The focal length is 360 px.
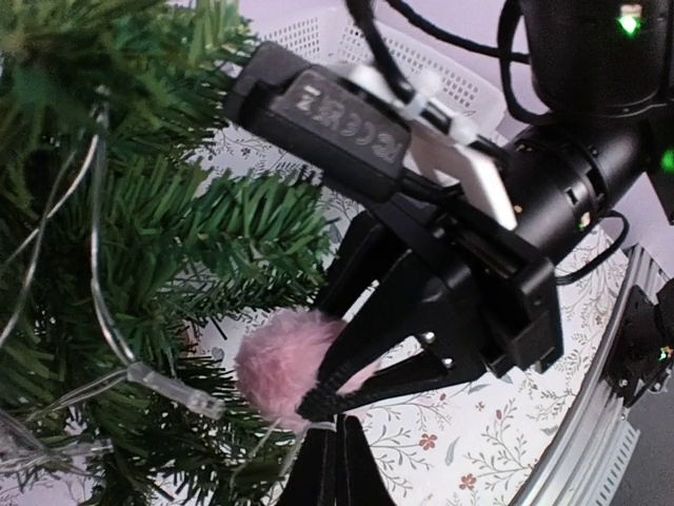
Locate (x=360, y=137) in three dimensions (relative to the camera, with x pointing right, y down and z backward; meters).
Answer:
(0.007, -0.028, -0.089)

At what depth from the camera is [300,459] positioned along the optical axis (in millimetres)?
70

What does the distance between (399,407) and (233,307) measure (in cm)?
22.0

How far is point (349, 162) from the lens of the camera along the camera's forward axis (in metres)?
0.09

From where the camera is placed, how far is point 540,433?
1.042ft

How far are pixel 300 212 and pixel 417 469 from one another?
0.30 meters

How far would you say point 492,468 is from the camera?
29.5cm

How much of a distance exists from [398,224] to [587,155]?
0.08 meters

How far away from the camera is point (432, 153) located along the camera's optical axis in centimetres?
11.0

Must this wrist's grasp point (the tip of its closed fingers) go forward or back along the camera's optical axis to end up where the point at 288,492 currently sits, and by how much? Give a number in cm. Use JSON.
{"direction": "back", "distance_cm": 3.5}

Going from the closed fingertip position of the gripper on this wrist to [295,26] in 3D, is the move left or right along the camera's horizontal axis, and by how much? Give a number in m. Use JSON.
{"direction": "left", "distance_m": 0.060}

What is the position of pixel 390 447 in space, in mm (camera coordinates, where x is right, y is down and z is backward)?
(52, 186, -298)

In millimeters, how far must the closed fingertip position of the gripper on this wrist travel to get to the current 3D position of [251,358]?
50

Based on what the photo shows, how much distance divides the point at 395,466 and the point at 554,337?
0.817 ft

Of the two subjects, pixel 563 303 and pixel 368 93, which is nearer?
pixel 368 93

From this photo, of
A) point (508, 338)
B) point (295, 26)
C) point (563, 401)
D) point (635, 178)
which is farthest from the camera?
point (295, 26)

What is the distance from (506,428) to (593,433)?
0.14 meters

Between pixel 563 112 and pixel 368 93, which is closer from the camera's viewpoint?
pixel 368 93

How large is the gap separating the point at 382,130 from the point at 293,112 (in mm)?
24

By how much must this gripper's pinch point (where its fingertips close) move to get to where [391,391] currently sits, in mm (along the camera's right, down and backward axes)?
(23, 7, -45)

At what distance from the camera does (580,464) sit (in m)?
0.30

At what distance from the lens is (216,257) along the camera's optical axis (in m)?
0.11

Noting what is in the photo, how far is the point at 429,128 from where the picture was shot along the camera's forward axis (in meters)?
0.09

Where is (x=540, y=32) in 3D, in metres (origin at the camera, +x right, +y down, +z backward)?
(0.071, -0.074, -0.094)

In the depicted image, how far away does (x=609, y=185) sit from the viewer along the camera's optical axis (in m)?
0.12

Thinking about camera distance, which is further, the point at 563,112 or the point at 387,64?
the point at 563,112

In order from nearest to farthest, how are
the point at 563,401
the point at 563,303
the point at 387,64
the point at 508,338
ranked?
1. the point at 387,64
2. the point at 508,338
3. the point at 563,401
4. the point at 563,303
